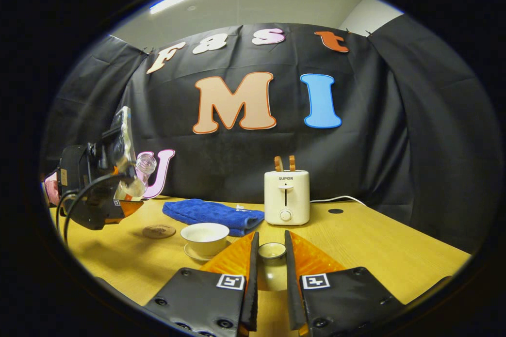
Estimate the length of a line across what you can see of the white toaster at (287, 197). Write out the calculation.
True size: about 12.5 cm
Edge pixels: (264, 197), (309, 197)
Apparent size = 309 - 264 = 45 px
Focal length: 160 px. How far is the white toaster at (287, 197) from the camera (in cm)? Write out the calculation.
Depth = focal length * true size / apparent size = 160 * 12.5 / 45 = 44.4 cm
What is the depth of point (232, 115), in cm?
64.3
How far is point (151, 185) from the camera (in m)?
0.63
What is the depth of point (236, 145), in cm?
66.5
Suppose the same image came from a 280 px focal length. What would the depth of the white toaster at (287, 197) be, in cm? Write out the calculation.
Depth = focal length * true size / apparent size = 280 * 12.5 / 45 = 77.8 cm
